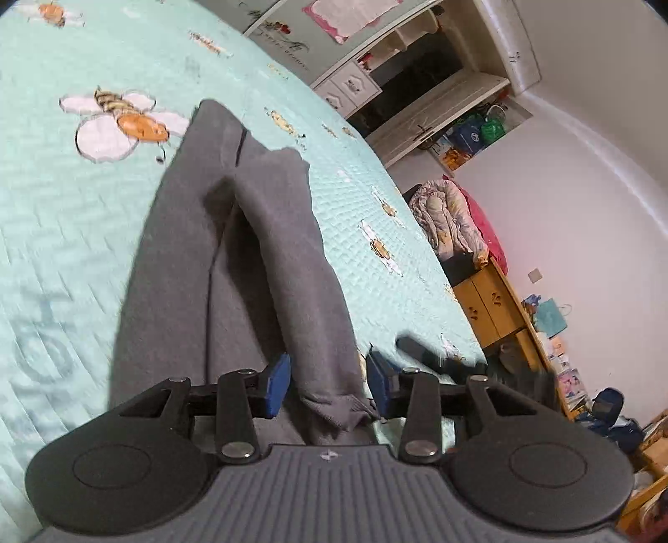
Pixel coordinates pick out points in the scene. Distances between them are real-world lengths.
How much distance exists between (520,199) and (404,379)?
2.58 metres

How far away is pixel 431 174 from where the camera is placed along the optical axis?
2729mm

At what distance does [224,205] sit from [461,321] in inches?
33.89

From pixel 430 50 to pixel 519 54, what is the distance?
138.7cm

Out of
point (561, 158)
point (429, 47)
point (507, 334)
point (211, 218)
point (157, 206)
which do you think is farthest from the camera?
point (429, 47)

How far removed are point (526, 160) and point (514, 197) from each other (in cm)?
40.6

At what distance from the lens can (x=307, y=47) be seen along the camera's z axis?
1789 millimetres

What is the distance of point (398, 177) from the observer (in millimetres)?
2924

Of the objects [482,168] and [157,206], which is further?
[482,168]

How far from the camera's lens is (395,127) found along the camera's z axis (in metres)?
3.01

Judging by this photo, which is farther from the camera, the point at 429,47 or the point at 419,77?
the point at 419,77

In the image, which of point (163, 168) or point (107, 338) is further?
point (163, 168)

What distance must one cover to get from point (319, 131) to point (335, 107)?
5.549ft

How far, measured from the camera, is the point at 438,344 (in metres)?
0.61

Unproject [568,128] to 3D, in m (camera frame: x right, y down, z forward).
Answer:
(2.105, -1.369, 1.871)

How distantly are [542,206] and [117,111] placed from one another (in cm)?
255.9

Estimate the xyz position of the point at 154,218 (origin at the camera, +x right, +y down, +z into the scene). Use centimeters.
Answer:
(-13.2, -4.9, 20.6)

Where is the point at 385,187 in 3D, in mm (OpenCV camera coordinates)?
(222, -377, 1169)

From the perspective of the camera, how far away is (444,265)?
1683 mm

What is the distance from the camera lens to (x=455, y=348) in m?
0.71

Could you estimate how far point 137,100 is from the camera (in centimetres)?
26.7

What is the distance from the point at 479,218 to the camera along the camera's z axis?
179.3 centimetres

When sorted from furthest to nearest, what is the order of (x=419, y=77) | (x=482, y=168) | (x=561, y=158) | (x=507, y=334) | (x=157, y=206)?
(x=419, y=77), (x=482, y=168), (x=561, y=158), (x=507, y=334), (x=157, y=206)
